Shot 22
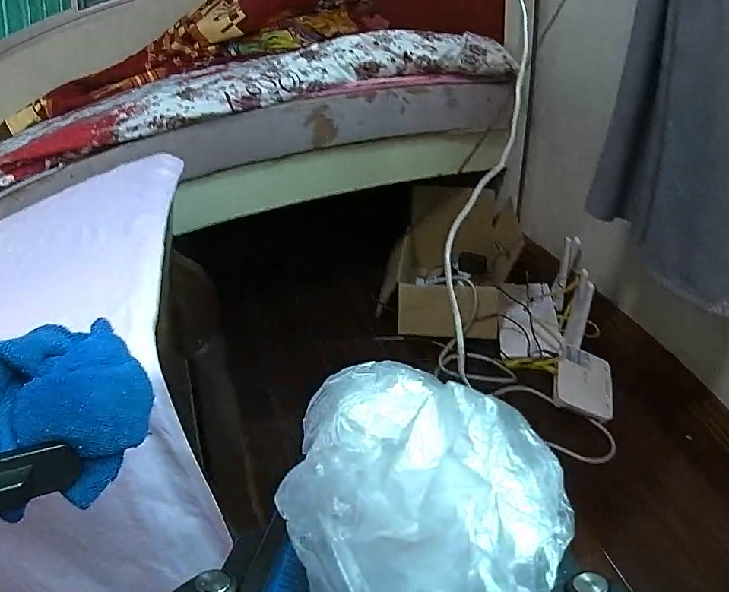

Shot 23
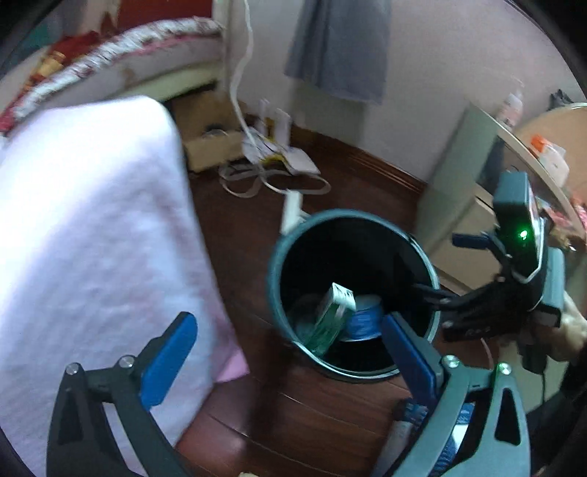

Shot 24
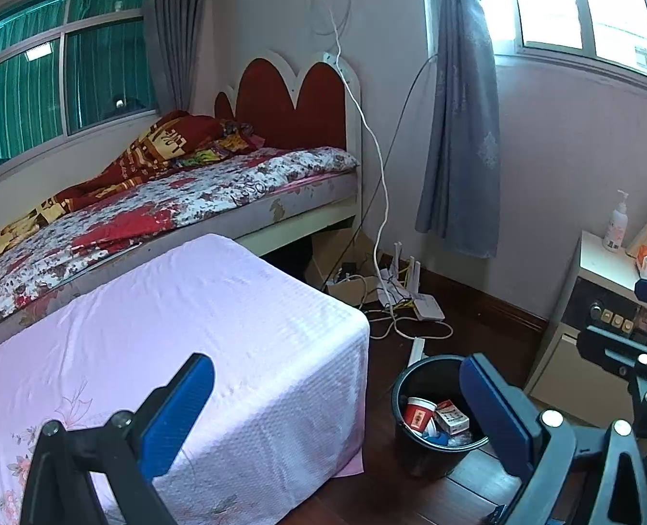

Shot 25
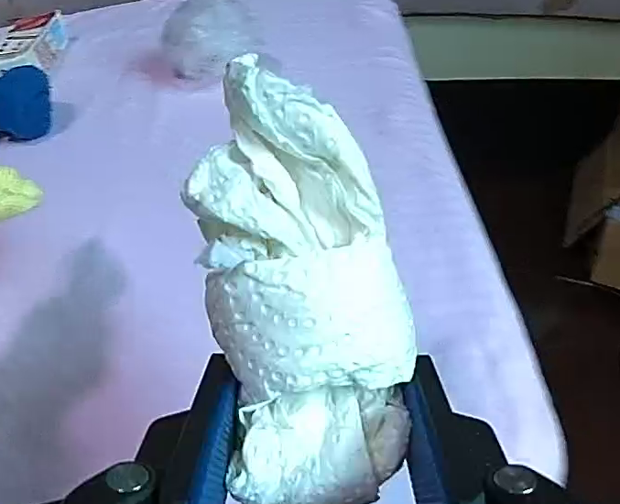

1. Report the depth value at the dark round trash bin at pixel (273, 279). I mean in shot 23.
Approx. 25.7cm.
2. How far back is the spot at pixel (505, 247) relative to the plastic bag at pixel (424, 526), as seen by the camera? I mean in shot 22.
Approx. 80.5cm.
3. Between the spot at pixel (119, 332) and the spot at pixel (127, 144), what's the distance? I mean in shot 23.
Approx. 12.5cm.
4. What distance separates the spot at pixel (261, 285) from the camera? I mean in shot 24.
Approx. 53.3cm.
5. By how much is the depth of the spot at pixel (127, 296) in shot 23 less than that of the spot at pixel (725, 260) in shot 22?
30.1cm.
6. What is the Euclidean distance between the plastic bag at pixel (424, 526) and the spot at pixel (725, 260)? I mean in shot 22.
Approx. 54.3cm.
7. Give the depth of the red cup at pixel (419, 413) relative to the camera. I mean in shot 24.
Approx. 55.4cm.
